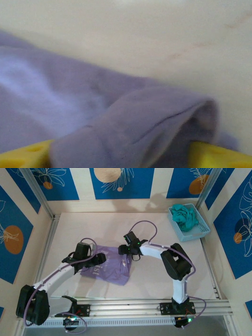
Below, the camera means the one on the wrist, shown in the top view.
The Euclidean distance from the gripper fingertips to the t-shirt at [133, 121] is 2 cm.
